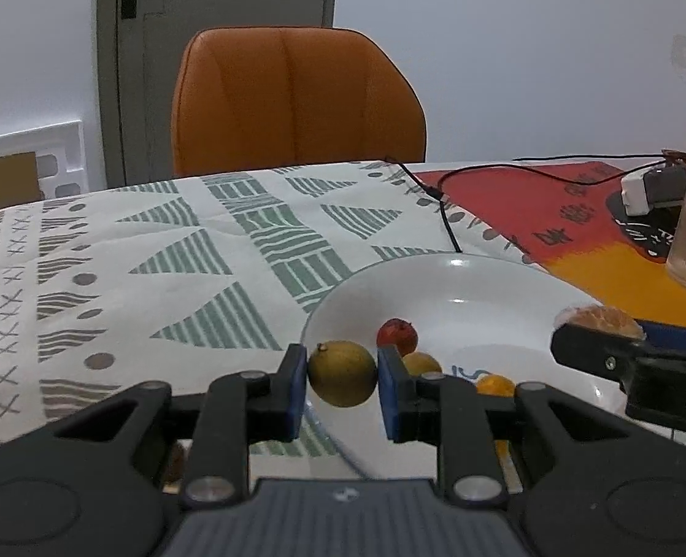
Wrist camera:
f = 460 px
The distance between the camera and the surface at <435, 402> comes out to 102 mm.
In this photo, of the surface at <128, 92> and the surface at <220, 548>, the more distant one is the surface at <128, 92>.
The camera sees the surface at <210, 99> at a depth of 621 mm.
Comparing the surface at <207, 294> and the surface at <610, 482>, the smaller distance from the camera belongs to the surface at <610, 482>.
From where the picture was taken, the surface at <536, 341> is about 275 mm away.
From the surface at <610, 482> to the surface at <435, 402> it is 49 mm.
